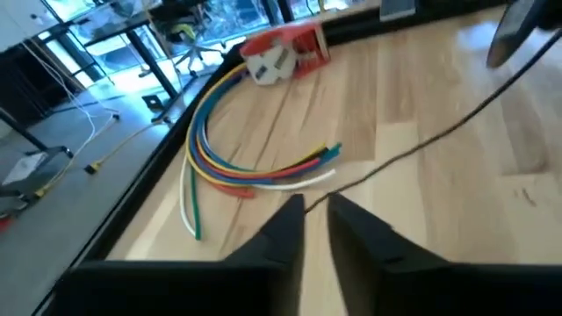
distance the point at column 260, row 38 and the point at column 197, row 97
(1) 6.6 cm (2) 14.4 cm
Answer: (2) 14.4 cm
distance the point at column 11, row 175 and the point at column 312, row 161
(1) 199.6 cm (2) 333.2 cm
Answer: (2) 333.2 cm
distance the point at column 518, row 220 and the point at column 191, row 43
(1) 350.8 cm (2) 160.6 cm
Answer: (1) 350.8 cm
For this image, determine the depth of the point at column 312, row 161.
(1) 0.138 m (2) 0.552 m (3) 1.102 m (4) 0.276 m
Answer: (4) 0.276 m
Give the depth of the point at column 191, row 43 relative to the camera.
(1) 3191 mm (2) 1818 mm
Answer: (1) 3191 mm
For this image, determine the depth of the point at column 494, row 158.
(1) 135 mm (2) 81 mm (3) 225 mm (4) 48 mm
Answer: (3) 225 mm
